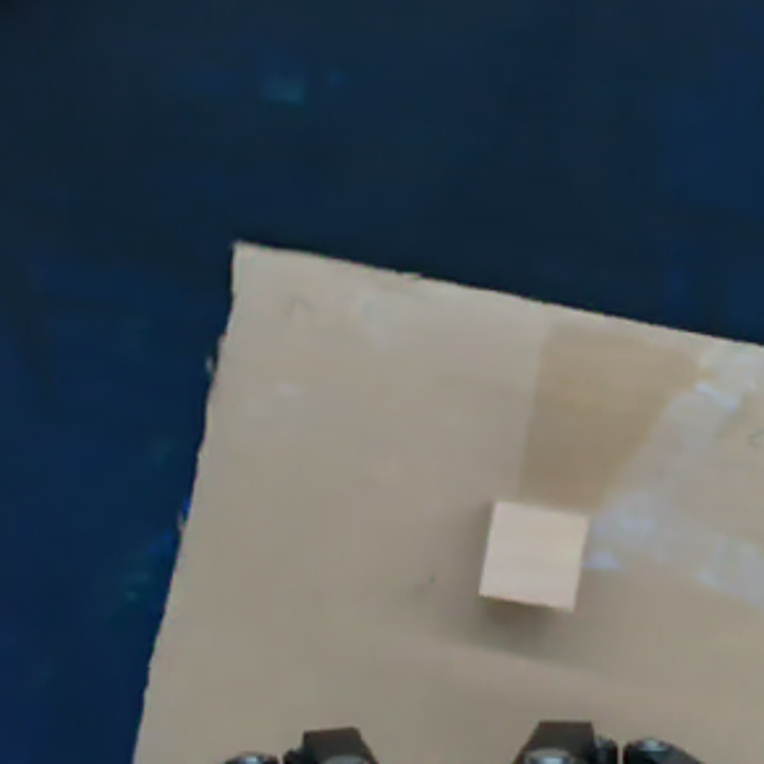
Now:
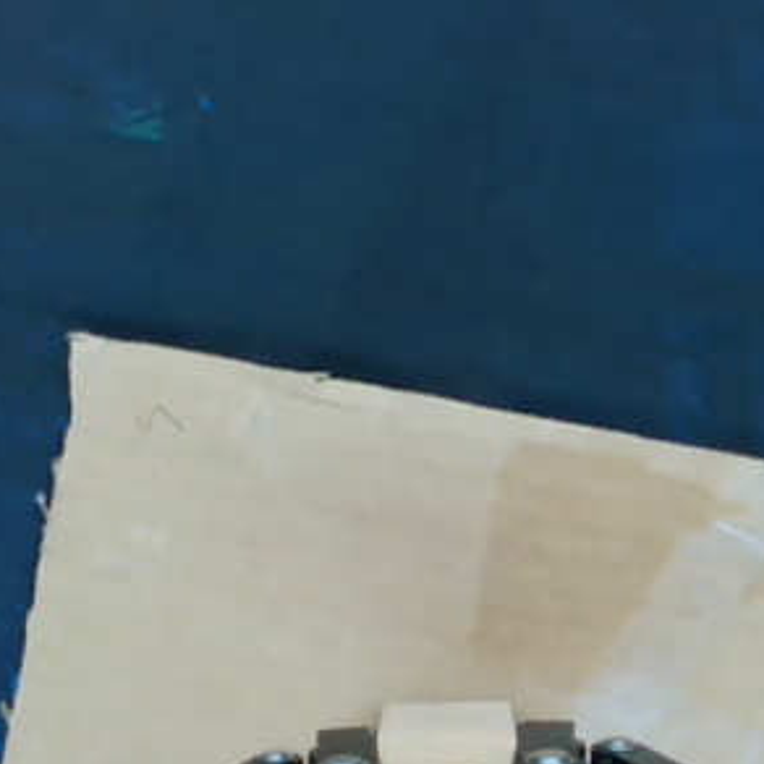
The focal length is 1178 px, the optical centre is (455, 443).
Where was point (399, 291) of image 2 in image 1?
[470, 217]
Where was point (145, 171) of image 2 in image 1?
[288, 128]
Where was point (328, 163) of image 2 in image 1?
[420, 125]
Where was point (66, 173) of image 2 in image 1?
[231, 129]
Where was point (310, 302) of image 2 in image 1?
[406, 224]
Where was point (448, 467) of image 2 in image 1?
[505, 343]
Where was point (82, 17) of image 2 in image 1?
[244, 17]
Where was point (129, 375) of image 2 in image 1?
[276, 273]
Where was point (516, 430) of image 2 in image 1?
[554, 317]
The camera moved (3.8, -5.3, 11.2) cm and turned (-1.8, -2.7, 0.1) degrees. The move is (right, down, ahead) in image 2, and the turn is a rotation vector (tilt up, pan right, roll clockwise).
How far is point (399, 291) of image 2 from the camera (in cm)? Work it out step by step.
In image 1: (470, 217)
Lens distortion: small
Without the rotation = (470, 217) rotated by (1.8, 2.7, -0.1) degrees = (525, 178)
Shift in x = 525 - 399 = 126 px
Pixels from centre = 525 - 455 = 70 px
Depth = (focal length * move right - pixels from centre * move ahead) / shift = (1178 * 3.8 - 70 * 11.2) / 126 = (4476.4 - 784) / 126 = 3692.4 / 126 = 29.3 cm
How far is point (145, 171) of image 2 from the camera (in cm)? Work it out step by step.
In image 1: (288, 128)
Lens distortion: small
Without the rotation = (288, 128) rotated by (1.8, 2.7, -0.1) degrees = (342, 90)
Shift in x = 342 - 145 = 197 px
Pixels from centre = 342 - 455 = -113 px
Depth = (focal length * move right - pixels from centre * move ahead) / shift = (1178 * 3.8 - (-113) * 11.2) / 197 = (4476.4 - (-1265.6)) / 197 = 5742 / 197 = 29.1 cm
